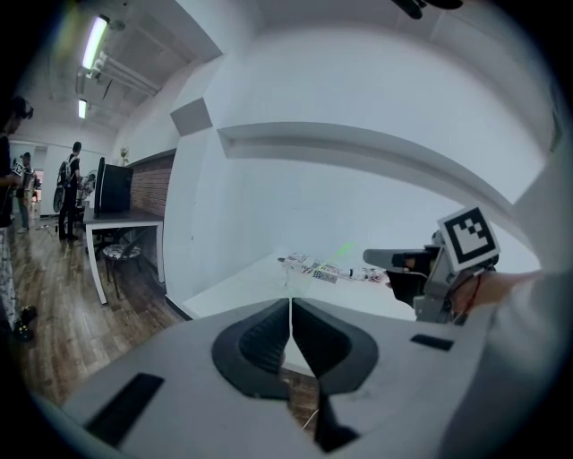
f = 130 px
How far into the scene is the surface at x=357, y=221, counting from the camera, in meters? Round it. roughly 0.69 meters
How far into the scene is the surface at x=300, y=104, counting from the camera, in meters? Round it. roughly 0.57 meters
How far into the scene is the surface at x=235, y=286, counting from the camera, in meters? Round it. roughly 0.41 meters
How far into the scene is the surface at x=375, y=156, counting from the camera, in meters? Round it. roughly 0.63 meters
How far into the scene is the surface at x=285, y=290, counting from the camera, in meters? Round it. roughly 0.44 meters
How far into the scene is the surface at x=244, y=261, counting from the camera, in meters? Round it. roughly 0.89 meters
